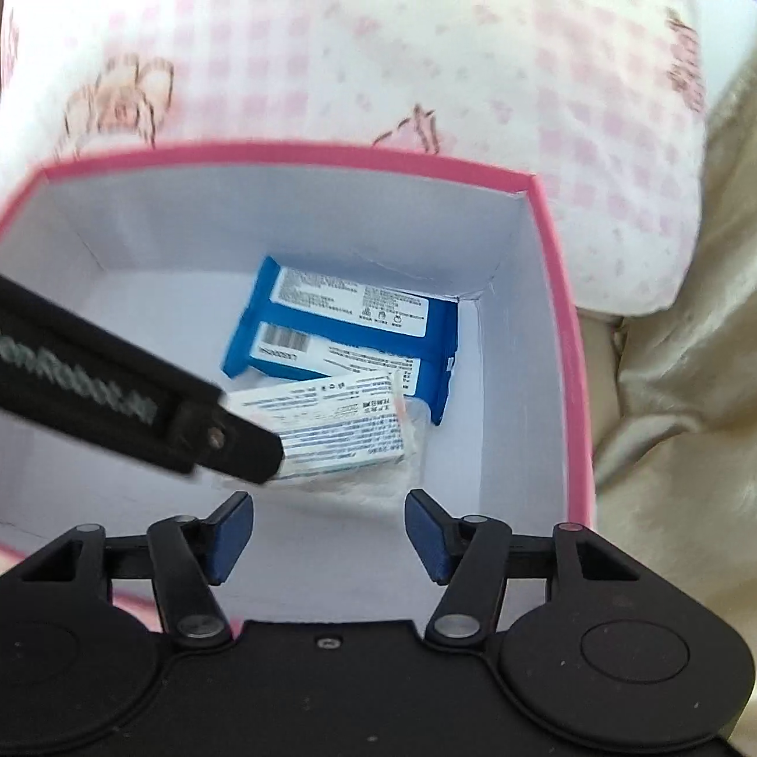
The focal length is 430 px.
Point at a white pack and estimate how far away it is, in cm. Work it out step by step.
Pixel: (345, 420)
Edges: (312, 380), (328, 475)
Apparent size = sqrt((328 - 312)**2 + (475 - 380)**2) = 96 px
Actual size ~ 4.1 cm
Distance = focal length * actual size / apparent size = 430 * 4.1 / 96 = 18.4 cm
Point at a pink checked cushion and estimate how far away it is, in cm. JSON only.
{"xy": [332, 76], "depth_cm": 20.9}
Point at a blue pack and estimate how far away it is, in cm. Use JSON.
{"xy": [349, 325], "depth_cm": 23.8}
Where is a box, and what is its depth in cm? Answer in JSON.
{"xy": [565, 349], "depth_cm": 13.9}
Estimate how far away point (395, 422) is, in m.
0.18
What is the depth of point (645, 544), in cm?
36.0
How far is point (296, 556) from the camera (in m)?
0.21
